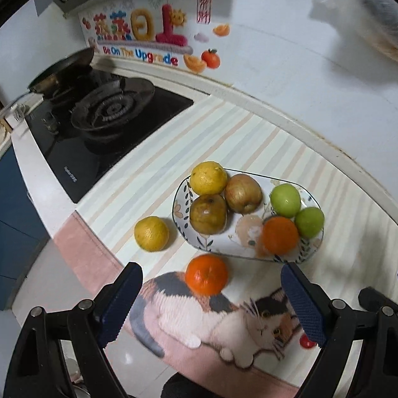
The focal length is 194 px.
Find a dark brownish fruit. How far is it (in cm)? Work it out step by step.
Position in the image: (208, 213)
Edge pixels: (207, 195), (209, 234)
Size in the image = √((209 − 207)² + (234 − 195)²) = 39 px
Physical size ≈ 6.1 cm
Depth = focal length × physical size ÷ size in the image = 194 × 6.1 ÷ 39 = 30.3 cm
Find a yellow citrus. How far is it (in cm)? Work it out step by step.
Position in the image: (208, 178)
Edge pixels: (190, 179), (227, 176)
Size in the image = √((227 − 190)² + (179 − 176)²) = 37 px
Physical size ≈ 6.2 cm
Depth = focal length × physical size ÷ size in the image = 194 × 6.2 ÷ 37 = 32.5 cm
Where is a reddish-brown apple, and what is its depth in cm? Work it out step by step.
Position in the image: (243, 194)
Edge pixels: (233, 176), (252, 212)
Size in the image = √((252 − 233)² + (212 − 176)²) = 41 px
Physical size ≈ 6.8 cm
Depth = focal length × physical size ÷ size in the image = 194 × 6.8 ÷ 41 = 32.2 cm
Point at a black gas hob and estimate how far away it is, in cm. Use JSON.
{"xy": [105, 121], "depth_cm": 40.5}
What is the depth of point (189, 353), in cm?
25.4
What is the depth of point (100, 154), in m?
0.397
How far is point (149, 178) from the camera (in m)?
0.379
